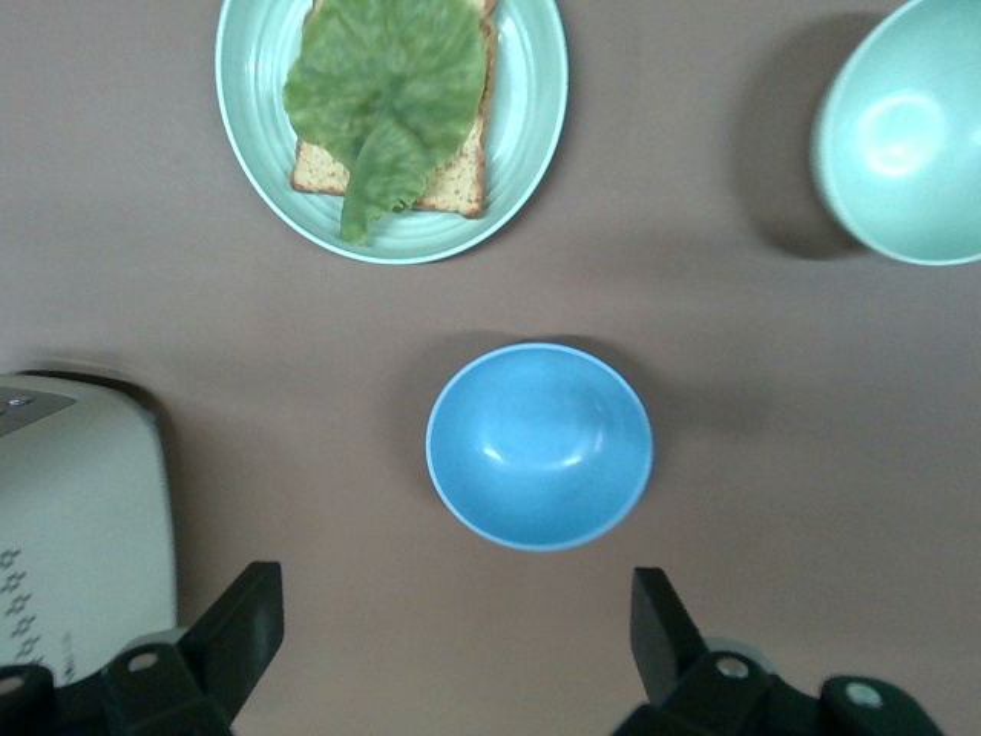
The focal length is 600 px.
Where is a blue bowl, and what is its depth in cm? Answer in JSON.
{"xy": [540, 437], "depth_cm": 40.8}
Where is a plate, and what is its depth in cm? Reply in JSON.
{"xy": [256, 46], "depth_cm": 34.2}
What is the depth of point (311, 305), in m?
0.397
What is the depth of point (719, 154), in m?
0.354
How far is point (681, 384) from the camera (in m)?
0.396
